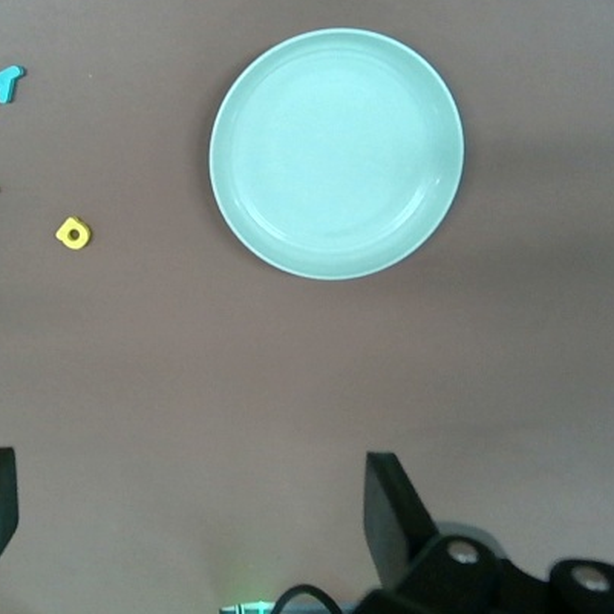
Question: Is the width of the blue plate located at [339, 135] above 50 cm?
Answer: no

